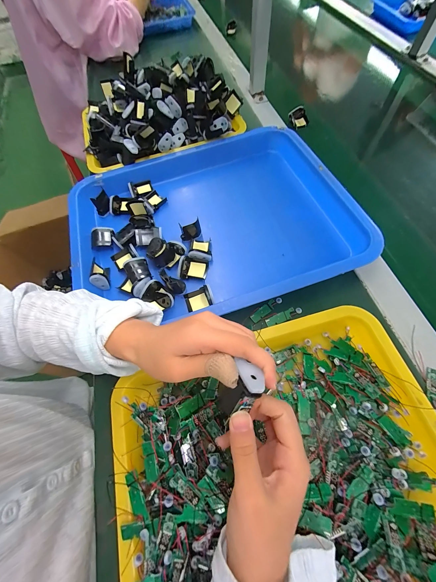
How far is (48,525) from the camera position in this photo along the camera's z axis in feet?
0.62

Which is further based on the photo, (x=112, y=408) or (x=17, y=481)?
(x=112, y=408)

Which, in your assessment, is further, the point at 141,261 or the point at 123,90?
the point at 123,90

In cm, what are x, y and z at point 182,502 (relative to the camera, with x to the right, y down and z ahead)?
(-3.2, 19.0, 20.6)

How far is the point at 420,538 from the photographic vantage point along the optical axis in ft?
0.68

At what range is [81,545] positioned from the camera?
203mm

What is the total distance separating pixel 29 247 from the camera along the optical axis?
3.107ft

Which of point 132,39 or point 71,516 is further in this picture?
point 132,39

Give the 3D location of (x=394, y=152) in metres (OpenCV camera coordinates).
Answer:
(0.858, -0.673, 1.115)

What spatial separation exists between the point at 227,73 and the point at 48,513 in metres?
0.95

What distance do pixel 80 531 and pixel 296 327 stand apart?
0.29 metres

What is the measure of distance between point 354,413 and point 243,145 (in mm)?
471

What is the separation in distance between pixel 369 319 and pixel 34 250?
1184 mm

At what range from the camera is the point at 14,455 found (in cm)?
19.7

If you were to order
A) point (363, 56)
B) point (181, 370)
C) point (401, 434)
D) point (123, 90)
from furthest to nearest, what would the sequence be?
point (363, 56)
point (123, 90)
point (401, 434)
point (181, 370)

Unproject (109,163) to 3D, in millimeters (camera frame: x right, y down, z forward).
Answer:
(-218, -255, 459)

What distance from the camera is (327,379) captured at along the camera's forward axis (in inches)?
10.54

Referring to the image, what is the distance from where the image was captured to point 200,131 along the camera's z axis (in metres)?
0.47

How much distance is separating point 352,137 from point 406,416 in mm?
1237

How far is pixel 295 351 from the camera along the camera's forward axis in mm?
287

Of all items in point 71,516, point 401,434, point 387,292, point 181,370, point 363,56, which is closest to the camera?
point 181,370

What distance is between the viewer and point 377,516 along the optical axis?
207mm

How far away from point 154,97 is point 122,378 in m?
0.51
